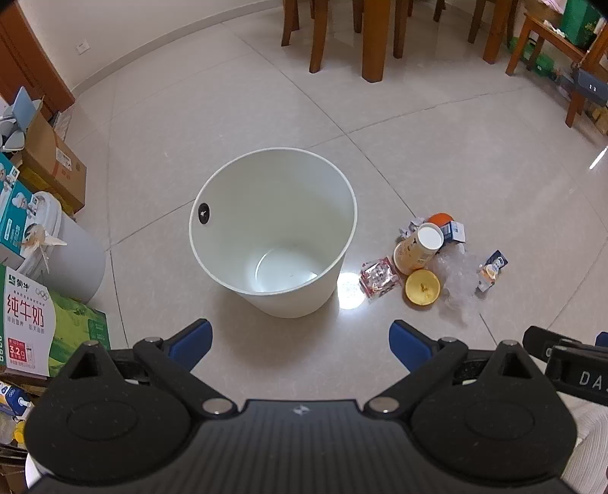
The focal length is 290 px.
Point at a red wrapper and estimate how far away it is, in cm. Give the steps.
Position in the image: (378, 278)
Opposite edges: (359, 286), (395, 268)
Size in pixels = √((395 - 359)² + (286 - 268)²) = 40 px
Physical size ≈ 8.6 cm
Depth = focal length · physical size / size in pixels = 290 · 8.6 / 40 = 62.4 cm
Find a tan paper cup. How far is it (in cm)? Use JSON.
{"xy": [414, 251], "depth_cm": 51.5}
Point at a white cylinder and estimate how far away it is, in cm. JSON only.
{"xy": [72, 258], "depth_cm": 55.2}
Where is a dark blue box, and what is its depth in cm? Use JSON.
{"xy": [454, 232], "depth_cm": 52.1}
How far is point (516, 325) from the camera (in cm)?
53.6
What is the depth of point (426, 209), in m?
0.68
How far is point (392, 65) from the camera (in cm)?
94.8
